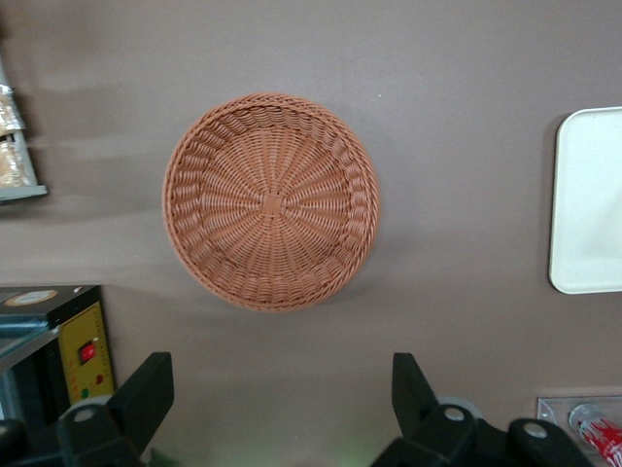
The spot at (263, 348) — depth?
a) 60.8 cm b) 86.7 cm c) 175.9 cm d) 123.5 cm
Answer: a) 60.8 cm
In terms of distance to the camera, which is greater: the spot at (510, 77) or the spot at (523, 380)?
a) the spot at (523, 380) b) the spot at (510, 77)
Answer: a) the spot at (523, 380)
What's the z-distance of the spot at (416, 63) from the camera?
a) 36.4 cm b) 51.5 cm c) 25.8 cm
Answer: b) 51.5 cm
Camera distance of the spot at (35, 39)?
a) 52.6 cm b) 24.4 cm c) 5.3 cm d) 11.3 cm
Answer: a) 52.6 cm
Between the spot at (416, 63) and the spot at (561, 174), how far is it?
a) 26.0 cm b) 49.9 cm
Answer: a) 26.0 cm
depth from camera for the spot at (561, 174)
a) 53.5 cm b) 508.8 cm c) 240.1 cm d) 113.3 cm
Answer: a) 53.5 cm
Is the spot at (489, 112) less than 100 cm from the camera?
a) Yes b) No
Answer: a) Yes
